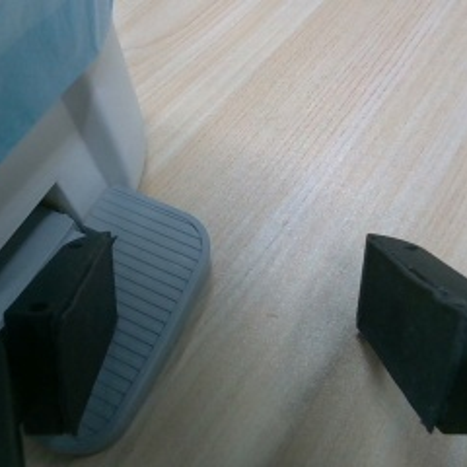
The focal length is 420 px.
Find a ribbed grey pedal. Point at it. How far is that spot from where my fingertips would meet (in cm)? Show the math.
Where the fingertips would meet: at (242, 261), depth ≈ 11.4 cm
Ribbed grey pedal: at (162, 244), depth ≈ 11.9 cm
Ahead = object depth - fingertip depth = 11.9 - 11.4 = 0.5 cm
Right of the fingertips ≈ -2.2 cm
Down from the fingertips ≈ -0.5 cm
Distance = √(ahead² + right² + down²) = √(0.5² + (-2.2)² + (-0.5)²) = 2.3 cm
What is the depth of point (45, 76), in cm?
7.9
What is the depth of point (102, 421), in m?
0.100
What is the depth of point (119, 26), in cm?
20.7
